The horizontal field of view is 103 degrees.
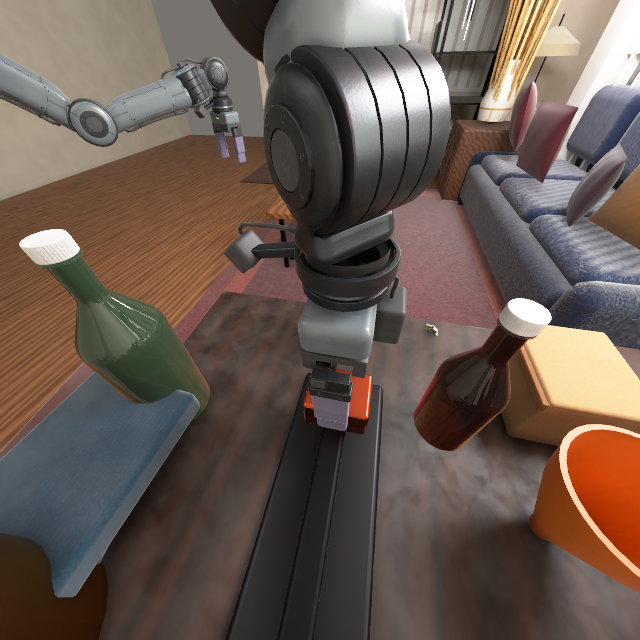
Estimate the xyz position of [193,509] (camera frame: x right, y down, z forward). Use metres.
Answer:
(-0.153, 0.229, 0.307)

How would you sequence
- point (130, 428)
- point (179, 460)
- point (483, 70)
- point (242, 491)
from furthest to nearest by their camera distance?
point (483, 70) → point (179, 460) → point (242, 491) → point (130, 428)

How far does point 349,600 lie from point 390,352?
1.062 ft

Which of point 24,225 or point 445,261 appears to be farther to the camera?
point 24,225

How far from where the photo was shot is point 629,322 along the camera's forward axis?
1.037 m

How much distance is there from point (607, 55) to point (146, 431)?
11.704ft

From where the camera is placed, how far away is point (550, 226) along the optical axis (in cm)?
146.4

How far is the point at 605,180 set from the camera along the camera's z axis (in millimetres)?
1259

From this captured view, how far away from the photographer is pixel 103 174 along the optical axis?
4.038 meters

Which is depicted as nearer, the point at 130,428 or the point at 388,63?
the point at 388,63

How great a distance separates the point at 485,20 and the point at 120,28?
5784mm

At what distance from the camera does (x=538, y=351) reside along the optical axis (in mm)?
343

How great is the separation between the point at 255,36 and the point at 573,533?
384 mm

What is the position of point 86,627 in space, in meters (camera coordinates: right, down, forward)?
(-0.209, 0.276, 0.228)

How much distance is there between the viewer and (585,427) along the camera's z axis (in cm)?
23.0

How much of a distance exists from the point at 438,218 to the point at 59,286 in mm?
3449

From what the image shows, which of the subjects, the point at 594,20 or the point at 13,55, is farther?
the point at 13,55

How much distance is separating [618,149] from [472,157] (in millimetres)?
1581

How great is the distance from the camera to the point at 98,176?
3.968 m

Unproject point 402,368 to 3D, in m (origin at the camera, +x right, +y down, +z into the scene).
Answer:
(0.144, 0.085, 0.444)

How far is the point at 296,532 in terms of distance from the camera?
0.923ft

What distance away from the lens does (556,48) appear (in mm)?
2403

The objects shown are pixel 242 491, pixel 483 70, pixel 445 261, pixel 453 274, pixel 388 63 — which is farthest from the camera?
pixel 483 70
